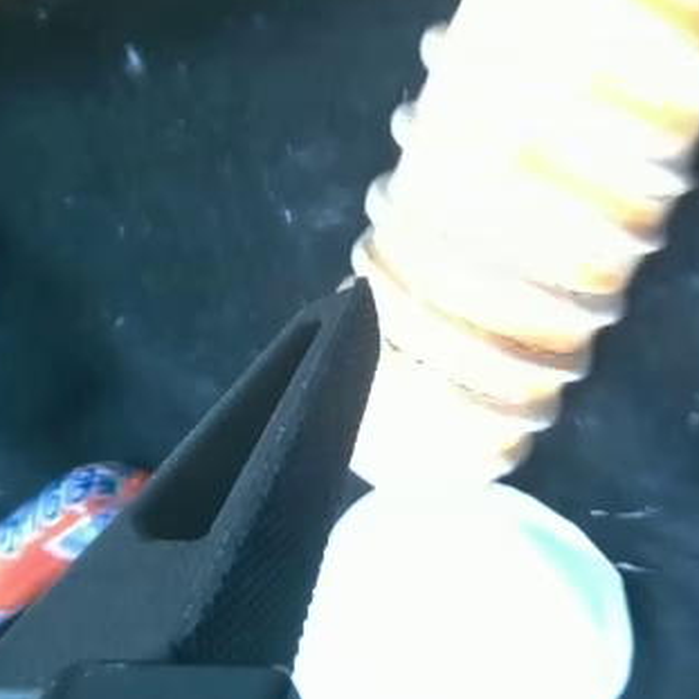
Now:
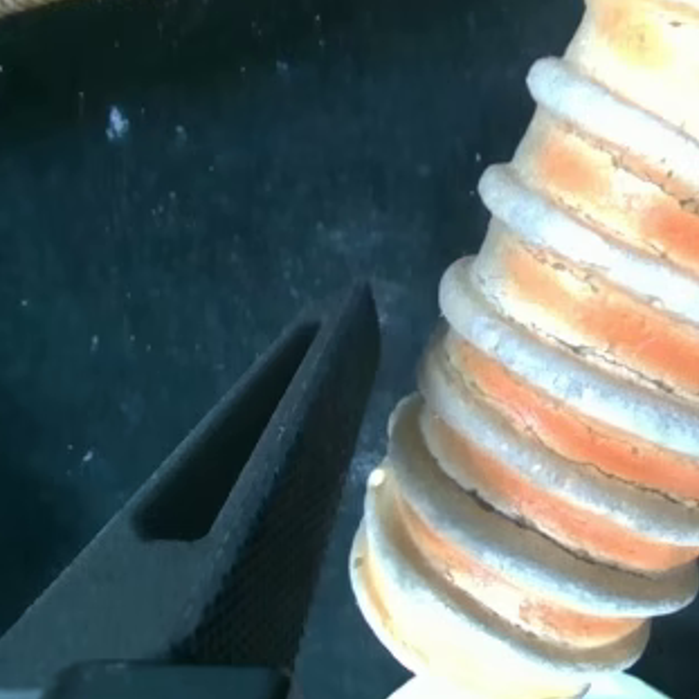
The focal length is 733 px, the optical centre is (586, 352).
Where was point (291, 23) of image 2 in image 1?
out of view
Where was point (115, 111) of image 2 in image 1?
[131, 50]
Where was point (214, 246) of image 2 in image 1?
[211, 158]
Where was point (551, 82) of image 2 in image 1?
[429, 51]
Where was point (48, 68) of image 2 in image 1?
[79, 14]
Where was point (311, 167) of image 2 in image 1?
[282, 99]
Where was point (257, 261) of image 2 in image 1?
[244, 172]
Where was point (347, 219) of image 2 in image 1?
[310, 140]
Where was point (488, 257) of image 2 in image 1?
[392, 172]
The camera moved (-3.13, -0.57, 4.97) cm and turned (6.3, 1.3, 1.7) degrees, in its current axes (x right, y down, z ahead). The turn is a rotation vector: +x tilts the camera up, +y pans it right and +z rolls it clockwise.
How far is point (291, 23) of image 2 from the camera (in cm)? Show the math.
Match in image 1: out of view, so can't triangulate
Depth ≈ 14.1 cm
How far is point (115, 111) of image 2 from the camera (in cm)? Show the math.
Match in image 1: (131, 50)
Lens distortion: small
Without the rotation = (131, 50) rotated by (-6.3, -1.3, -1.7) degrees = (118, 150)
Shift in y = 150 - 111 = 39 px
Pixels from centre = 150 - 352 = -202 px
Depth = (focal length · move down - pixels from centre · move ahead) / shift = (733 · (-0.57) - (-202) · 4.97) / 39 = (-417.81 - (-1003.94)) / 39 = 586.13 / 39 = 15.0 cm
